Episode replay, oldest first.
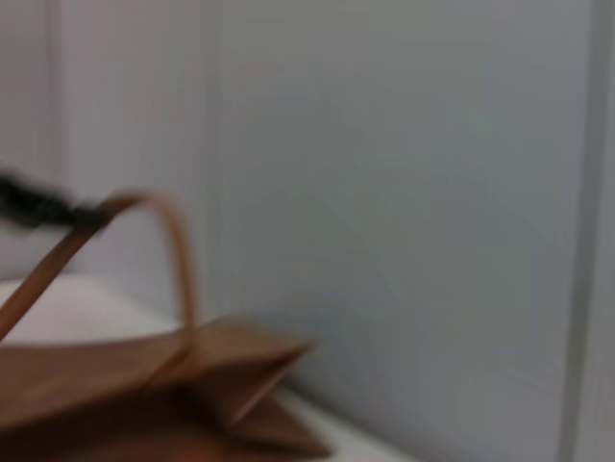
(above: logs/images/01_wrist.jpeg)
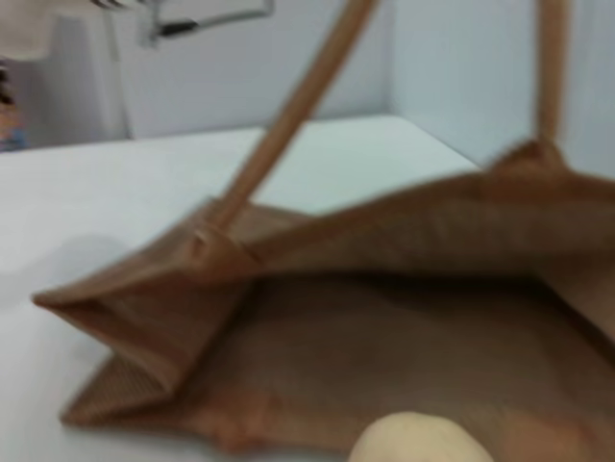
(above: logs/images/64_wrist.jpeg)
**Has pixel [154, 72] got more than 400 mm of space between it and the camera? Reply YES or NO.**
YES

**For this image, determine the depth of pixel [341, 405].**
368 mm

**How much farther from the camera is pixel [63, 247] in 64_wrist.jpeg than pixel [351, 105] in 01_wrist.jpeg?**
108 mm

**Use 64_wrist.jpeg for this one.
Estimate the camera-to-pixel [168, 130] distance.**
917 mm

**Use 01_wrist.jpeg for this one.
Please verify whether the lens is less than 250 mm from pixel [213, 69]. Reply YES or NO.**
NO

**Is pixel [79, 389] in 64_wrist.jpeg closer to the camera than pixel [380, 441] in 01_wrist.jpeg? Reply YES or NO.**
YES

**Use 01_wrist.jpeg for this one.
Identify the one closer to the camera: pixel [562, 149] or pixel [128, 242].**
pixel [562, 149]

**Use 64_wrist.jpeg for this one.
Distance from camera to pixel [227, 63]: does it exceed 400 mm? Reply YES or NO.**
YES

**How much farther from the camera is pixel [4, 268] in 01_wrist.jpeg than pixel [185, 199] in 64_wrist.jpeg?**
229 mm

